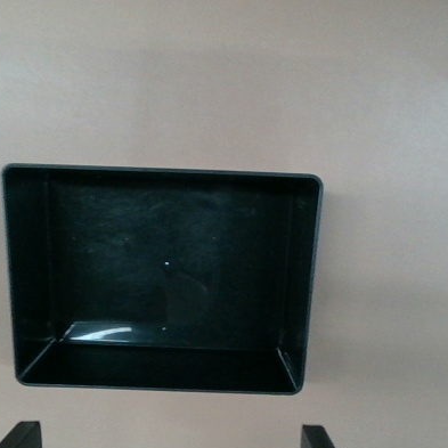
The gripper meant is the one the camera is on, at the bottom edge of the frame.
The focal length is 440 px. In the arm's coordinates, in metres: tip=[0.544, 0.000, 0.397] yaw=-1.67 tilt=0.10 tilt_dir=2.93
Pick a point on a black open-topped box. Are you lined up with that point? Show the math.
Black open-topped box: at (157, 278)
Going straight down, the gripper lands at: (195, 256)
Gap right in the image ≈ -0.048 m
Gap up in the image ≈ -0.028 m
Image right, in the arm's axes = (cos(yaw), sin(yaw)) = (cos(-1.67), sin(-1.67)) = (-0.099, -0.995)
Image up, in the arm's axes = (-sin(yaw), cos(yaw)) = (0.995, -0.099)
Move = gap right × image right + gap up × image up = -0.048 × (-0.099, -0.995) + (-0.028) × (0.995, -0.099) = (-0.023, 0.051) m
New position = tip + move = (0.544, 0.000) + (-0.023, 0.051) = (0.521, 0.051) m
Length of the move = √((-0.023)² + 0.051²) = 0.056 m
Lined up (within 0.02 m)? 0.056 ≥ 0.02, so no
